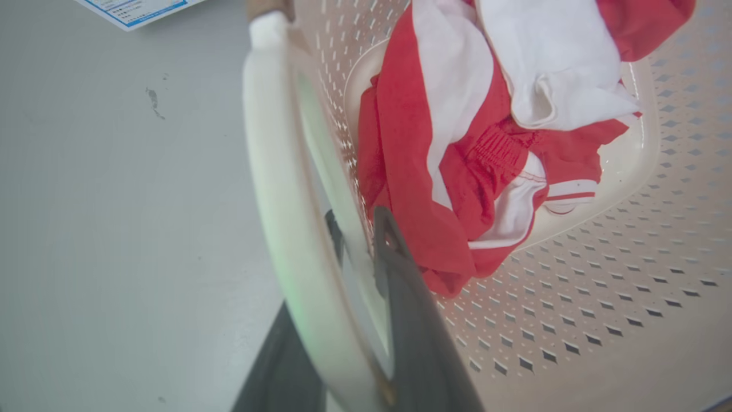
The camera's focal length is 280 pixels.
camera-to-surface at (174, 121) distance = 33.3cm
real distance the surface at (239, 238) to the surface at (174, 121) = 16.2cm
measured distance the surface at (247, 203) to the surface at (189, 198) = 7.1cm
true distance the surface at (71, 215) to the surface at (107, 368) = 20.3cm
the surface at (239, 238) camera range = 34.6cm
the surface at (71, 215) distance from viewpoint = 33.8cm
